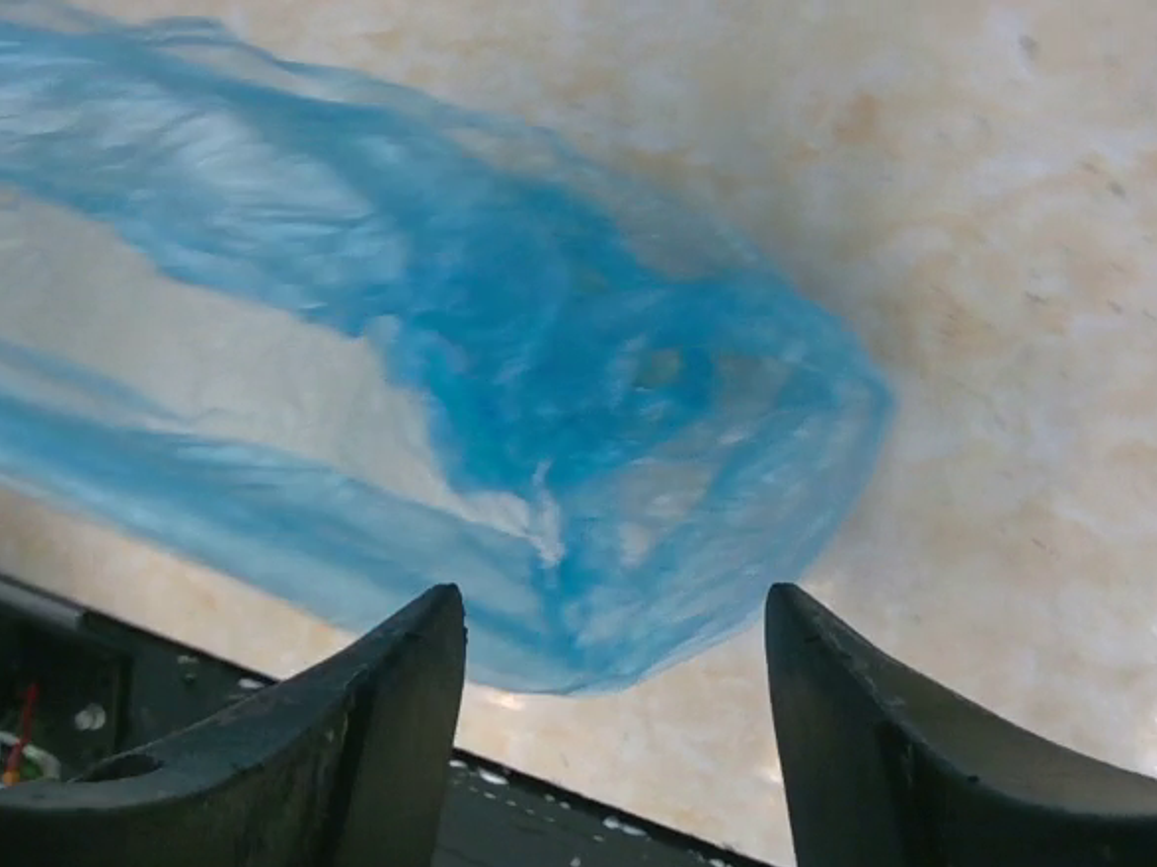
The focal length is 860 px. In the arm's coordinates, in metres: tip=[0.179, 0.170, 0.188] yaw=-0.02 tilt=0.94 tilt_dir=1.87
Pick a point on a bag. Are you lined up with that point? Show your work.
Bag: pixel (587, 395)
Where the gripper would land if it went straight down: (814, 537)
Error right in the picture ~ -0.088 m
Error up in the picture ~ 0.054 m
Picture right, in the arm's axes = (cos(yaw), sin(yaw)) = (cos(-0.02), sin(-0.02)) = (1.000, -0.020)
Picture up, in the arm's axes = (-sin(yaw), cos(yaw)) = (0.020, 1.000)
Move = error right * picture right + error up * picture up = -0.088 * (1.000, -0.020) + 0.054 * (0.020, 1.000) = (-0.087, 0.056) m
Target = tip + move = (0.179, 0.170) + (-0.087, 0.056) = (0.092, 0.226) m
Length of the move = sqrt((-0.087)**2 + 0.056**2) = 0.103 m
Lined up (within 0.02 m)? 0.103 >= 0.02, so no
